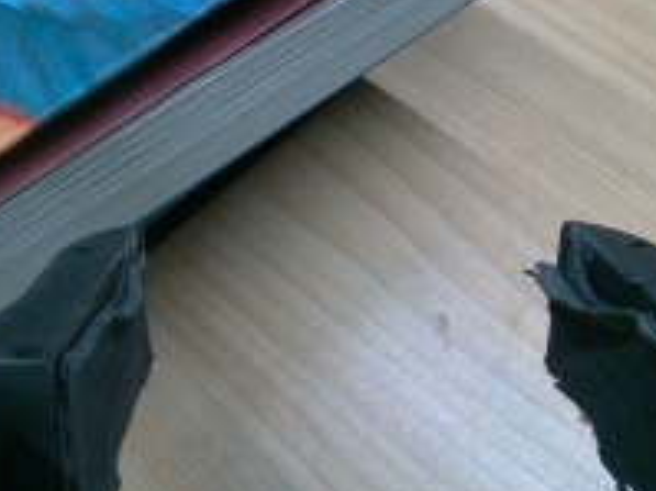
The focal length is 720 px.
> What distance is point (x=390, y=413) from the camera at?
Approx. 0.158 metres.
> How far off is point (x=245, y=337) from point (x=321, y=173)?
Approx. 0.053 metres.
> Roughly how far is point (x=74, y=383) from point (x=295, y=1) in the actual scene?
Approx. 0.074 metres.
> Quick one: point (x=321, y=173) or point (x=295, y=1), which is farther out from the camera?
Point (x=321, y=173).
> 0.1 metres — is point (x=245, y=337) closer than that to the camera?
No.
